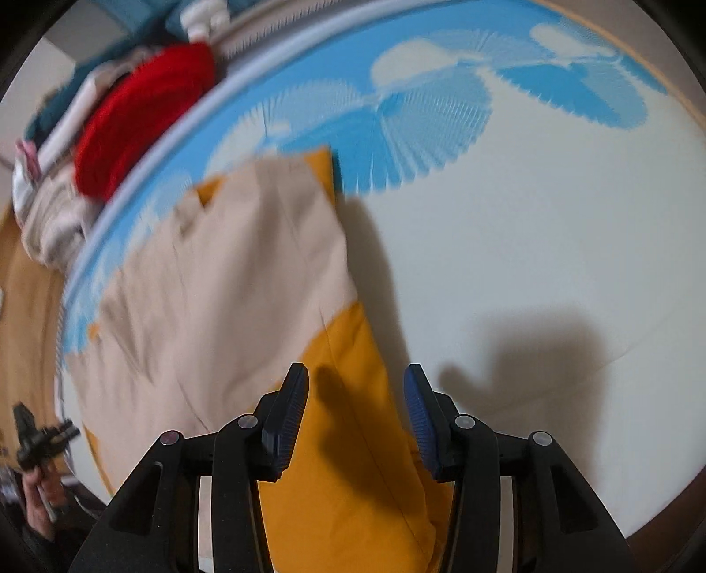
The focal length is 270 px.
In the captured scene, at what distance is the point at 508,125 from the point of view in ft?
0.661

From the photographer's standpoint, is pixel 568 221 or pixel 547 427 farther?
pixel 568 221

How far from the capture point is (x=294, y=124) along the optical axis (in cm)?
31.8

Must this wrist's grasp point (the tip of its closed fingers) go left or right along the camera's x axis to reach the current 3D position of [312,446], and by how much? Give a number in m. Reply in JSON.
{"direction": "left", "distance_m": 0.026}

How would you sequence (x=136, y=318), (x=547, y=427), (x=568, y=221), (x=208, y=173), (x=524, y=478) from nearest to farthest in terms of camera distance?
(x=524, y=478)
(x=547, y=427)
(x=568, y=221)
(x=136, y=318)
(x=208, y=173)

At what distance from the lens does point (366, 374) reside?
155mm

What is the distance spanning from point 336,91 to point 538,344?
0.394m

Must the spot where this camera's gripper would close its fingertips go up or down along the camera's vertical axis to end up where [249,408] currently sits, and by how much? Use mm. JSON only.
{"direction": "down", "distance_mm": 43}

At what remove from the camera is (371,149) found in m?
0.251

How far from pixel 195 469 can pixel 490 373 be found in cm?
17.4

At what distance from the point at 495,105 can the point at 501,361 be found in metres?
0.265

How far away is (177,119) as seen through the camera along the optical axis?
1.709ft

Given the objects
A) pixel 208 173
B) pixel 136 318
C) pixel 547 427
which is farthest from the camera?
pixel 208 173

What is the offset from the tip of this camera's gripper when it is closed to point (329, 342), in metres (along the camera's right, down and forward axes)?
(-0.016, -0.010, 0.034)

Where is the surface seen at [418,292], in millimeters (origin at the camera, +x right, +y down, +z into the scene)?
(48, -5, 197)

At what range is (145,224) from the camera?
429 millimetres

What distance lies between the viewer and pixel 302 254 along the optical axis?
0.621 feet

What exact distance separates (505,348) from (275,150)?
0.341 m

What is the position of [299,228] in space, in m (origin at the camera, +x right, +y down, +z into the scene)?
(-0.040, -0.051, 0.193)

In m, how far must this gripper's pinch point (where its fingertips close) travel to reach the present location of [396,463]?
0.062

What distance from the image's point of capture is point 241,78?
17.96 inches

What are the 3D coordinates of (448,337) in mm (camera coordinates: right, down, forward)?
(66, 27, 181)

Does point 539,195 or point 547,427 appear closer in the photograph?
point 547,427

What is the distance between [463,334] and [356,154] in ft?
0.673

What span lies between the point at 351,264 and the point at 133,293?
0.248 metres

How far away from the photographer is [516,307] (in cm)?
16.8

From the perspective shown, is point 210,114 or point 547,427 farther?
point 210,114
